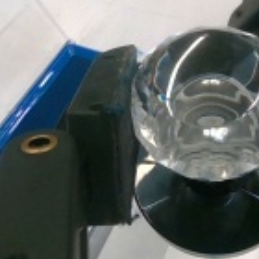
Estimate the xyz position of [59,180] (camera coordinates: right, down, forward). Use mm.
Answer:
(-11, 8, 71)

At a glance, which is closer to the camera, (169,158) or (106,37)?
(169,158)

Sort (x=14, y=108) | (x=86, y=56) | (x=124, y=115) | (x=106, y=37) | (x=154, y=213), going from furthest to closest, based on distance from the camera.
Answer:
(x=106, y=37) → (x=86, y=56) → (x=14, y=108) → (x=154, y=213) → (x=124, y=115)

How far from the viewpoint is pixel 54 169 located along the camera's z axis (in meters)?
0.07

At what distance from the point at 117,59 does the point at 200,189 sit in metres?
0.04

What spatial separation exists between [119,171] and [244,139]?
0.03m

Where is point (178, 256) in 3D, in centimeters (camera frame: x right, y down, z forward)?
(2.7, 6.7, 21.6)

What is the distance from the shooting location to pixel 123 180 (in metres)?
0.09

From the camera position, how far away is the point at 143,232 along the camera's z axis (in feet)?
0.74

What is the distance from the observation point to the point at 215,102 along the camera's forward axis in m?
0.09

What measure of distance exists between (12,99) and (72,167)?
9.32 inches

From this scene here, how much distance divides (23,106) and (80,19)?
0.343ft

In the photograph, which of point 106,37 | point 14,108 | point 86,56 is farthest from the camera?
point 106,37

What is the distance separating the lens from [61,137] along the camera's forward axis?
82mm

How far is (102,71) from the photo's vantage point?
9.8cm

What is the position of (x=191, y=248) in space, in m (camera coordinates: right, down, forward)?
(0.017, 0.031, 0.107)

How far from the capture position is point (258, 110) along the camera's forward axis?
89 mm

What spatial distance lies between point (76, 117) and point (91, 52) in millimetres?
216

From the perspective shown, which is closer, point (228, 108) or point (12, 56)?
point (228, 108)

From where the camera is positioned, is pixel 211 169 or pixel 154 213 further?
pixel 154 213

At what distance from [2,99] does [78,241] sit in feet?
0.83

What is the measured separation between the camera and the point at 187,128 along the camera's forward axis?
9.0 centimetres

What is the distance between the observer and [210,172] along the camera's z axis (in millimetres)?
89
